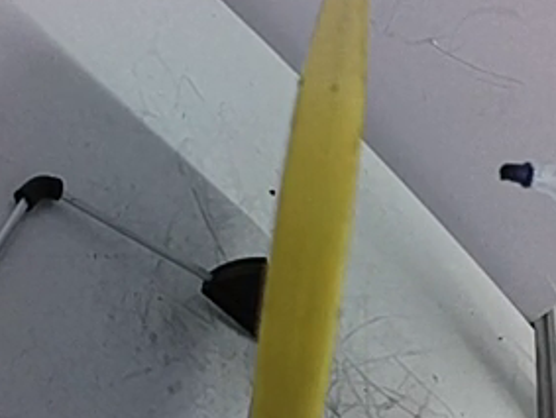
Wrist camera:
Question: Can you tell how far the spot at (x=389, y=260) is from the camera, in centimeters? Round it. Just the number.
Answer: 52

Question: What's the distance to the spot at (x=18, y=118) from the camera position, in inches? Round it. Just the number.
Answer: 13

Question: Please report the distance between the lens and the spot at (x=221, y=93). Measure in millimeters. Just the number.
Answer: 501

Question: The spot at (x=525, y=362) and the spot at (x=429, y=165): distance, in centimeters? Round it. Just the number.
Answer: 22

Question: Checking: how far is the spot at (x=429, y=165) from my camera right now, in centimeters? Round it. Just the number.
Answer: 66

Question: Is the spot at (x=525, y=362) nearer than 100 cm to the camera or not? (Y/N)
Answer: Y

